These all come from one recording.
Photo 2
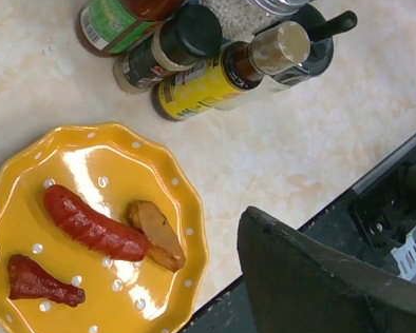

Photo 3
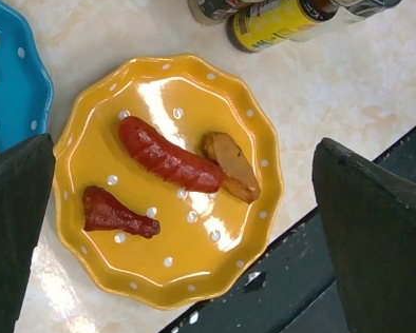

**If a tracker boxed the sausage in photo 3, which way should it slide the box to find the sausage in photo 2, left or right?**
left

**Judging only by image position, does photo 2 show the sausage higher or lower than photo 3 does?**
lower

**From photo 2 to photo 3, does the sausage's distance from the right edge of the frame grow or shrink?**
shrink

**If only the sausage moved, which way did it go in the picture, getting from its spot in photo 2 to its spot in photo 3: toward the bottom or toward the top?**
toward the top

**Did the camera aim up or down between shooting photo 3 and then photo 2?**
up

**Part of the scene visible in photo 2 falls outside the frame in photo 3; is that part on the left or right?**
right

